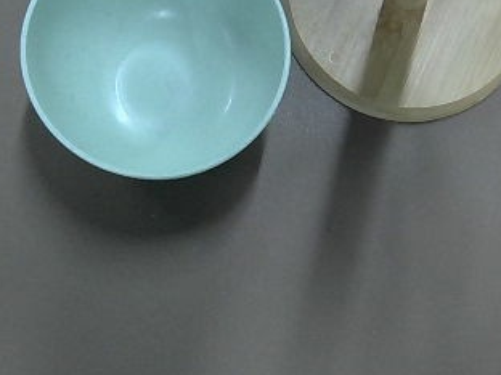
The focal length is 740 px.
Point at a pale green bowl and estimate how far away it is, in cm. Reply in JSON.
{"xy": [154, 32], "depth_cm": 41.7}
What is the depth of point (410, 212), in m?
0.423
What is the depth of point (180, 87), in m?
0.418
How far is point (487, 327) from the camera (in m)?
0.416
